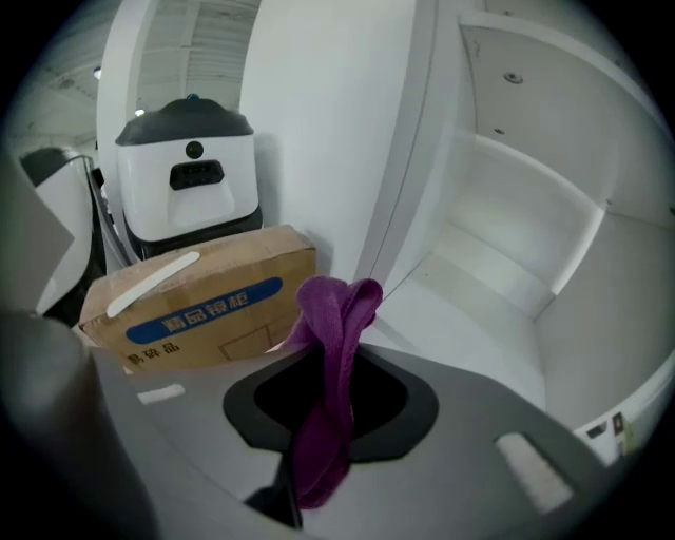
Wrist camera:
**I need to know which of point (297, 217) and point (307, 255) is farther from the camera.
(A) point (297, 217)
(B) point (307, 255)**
(A) point (297, 217)

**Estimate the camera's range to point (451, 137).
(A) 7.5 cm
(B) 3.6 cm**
(A) 7.5 cm

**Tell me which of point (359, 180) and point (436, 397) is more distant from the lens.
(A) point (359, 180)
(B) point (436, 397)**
(A) point (359, 180)

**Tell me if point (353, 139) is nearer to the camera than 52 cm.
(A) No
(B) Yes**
(B) Yes

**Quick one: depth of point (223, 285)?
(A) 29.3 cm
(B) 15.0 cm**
(A) 29.3 cm

